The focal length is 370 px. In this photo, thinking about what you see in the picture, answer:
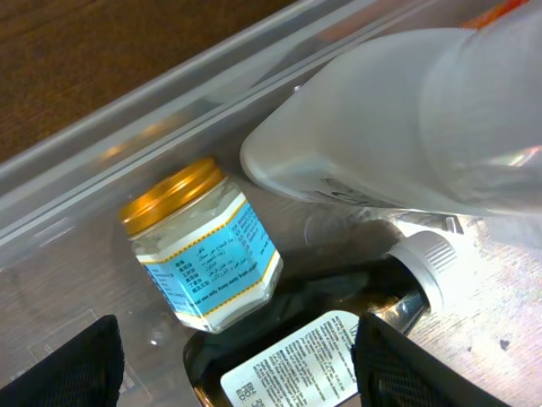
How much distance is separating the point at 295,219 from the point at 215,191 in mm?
58

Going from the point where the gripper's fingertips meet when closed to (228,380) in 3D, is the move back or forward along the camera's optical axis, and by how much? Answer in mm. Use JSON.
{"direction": "forward", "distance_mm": 29}

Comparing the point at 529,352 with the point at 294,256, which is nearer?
the point at 294,256

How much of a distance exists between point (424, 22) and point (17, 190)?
189mm

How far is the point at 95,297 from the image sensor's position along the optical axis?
0.484 feet

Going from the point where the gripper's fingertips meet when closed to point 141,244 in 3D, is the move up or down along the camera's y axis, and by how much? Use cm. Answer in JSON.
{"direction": "up", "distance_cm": 2.1}

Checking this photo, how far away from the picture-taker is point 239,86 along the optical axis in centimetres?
15.4

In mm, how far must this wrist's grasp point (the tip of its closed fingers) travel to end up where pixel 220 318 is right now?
28

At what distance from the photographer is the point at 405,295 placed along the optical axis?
0.459ft

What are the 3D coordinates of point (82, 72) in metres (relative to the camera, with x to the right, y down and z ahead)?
(-0.075, -0.052, 0.140)

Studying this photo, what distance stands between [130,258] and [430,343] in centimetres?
14.9

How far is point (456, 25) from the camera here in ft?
0.575

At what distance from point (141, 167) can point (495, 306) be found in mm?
184

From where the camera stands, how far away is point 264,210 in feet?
0.527

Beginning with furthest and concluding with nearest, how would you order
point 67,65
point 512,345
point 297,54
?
point 512,345
point 297,54
point 67,65

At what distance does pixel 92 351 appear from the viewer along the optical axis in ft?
0.242

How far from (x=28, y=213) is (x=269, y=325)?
104 mm

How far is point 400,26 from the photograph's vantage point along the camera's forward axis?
0.169 metres

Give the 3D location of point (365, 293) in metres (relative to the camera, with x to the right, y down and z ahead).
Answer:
(0.034, 0.032, 0.135)

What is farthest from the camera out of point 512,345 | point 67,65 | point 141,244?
point 512,345

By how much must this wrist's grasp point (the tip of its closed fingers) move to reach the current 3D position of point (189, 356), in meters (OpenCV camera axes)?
(-0.021, 0.021, 0.035)

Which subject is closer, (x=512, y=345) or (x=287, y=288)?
(x=287, y=288)

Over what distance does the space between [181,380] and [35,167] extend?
0.109 m

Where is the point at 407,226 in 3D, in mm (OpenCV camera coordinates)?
(63, 11, 177)

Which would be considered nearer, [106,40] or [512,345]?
[106,40]

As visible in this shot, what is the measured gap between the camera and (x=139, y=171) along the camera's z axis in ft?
0.484

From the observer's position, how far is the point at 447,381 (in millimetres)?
63
